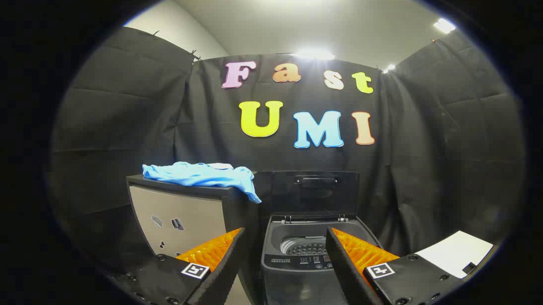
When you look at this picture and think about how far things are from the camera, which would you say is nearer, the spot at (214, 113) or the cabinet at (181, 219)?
The cabinet at (181, 219) is the nearer one.
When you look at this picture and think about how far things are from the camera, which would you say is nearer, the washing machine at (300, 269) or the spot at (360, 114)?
The washing machine at (300, 269) is the nearer one.
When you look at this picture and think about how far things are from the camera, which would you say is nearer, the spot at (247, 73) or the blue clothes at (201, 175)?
The blue clothes at (201, 175) is the nearer one.
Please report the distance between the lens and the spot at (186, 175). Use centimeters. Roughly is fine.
I'd estimate 37 cm.
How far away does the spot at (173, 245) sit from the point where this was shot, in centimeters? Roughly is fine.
The spot at (173, 245) sits about 37 cm away.
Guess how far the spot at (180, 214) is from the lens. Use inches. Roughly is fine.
14 in or so.
